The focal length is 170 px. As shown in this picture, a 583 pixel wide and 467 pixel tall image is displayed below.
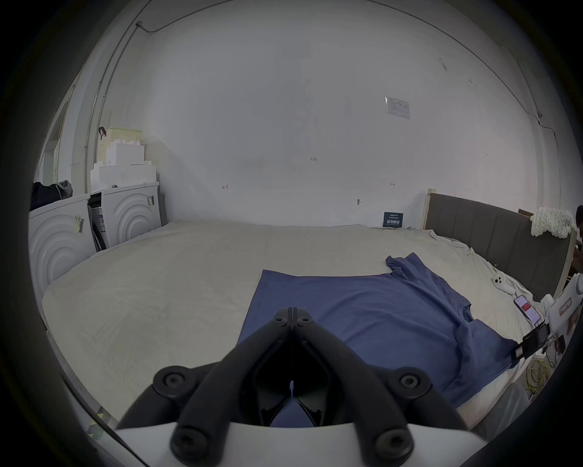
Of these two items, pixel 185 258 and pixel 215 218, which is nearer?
pixel 185 258

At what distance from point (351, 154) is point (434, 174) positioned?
2.554 ft

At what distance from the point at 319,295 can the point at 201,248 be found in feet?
1.818

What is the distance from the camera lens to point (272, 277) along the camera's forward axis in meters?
0.509

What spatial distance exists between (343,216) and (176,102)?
5.621 ft

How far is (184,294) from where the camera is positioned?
396mm

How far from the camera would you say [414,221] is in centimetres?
117.9

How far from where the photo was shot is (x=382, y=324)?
320 millimetres

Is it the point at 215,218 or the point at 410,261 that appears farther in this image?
the point at 215,218

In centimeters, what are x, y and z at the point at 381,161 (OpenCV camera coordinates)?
(64.8, -52.5, 107.7)

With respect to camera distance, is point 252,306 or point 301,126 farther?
point 301,126

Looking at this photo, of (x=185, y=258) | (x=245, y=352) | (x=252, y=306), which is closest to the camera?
(x=245, y=352)

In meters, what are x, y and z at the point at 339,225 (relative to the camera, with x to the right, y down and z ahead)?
(0.340, -0.065, 1.219)

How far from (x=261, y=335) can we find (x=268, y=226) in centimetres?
102.6

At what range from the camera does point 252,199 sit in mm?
1208

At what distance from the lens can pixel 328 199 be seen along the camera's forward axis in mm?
1180

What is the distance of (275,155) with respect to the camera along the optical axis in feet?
3.640

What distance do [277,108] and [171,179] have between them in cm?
103.5

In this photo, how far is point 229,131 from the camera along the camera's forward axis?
3.489 feet

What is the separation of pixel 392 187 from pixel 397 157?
0.788 feet

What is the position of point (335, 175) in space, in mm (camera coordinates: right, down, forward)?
(304, -404, 1130)

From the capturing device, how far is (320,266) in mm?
590

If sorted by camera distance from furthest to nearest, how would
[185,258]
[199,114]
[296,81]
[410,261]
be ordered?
1. [199,114]
2. [296,81]
3. [185,258]
4. [410,261]
